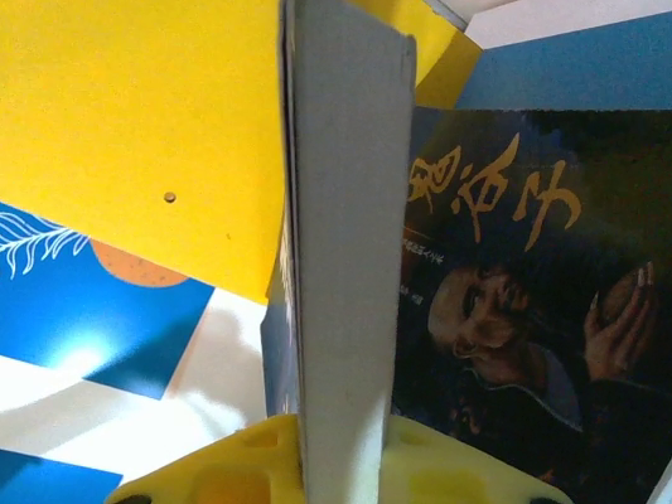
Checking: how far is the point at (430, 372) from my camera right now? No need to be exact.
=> 21 cm
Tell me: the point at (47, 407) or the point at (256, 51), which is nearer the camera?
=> the point at (256, 51)
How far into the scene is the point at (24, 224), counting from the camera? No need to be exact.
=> 58 cm
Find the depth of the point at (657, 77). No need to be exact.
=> 19 cm
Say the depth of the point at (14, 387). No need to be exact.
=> 62 cm
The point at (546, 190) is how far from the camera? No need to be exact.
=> 19 cm
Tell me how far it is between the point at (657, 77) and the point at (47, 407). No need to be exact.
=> 72 cm
